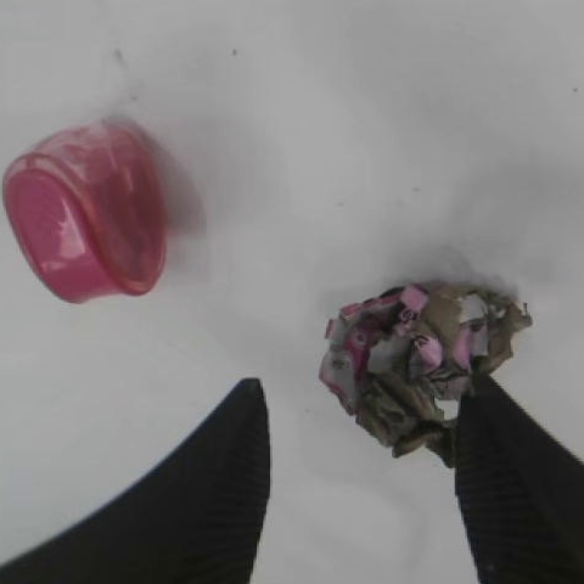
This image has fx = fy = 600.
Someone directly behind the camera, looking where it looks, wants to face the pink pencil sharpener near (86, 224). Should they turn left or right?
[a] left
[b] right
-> [a] left
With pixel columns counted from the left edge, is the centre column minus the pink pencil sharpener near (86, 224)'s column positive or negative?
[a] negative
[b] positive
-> [b] positive
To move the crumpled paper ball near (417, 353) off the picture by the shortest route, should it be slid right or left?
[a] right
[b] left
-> [a] right
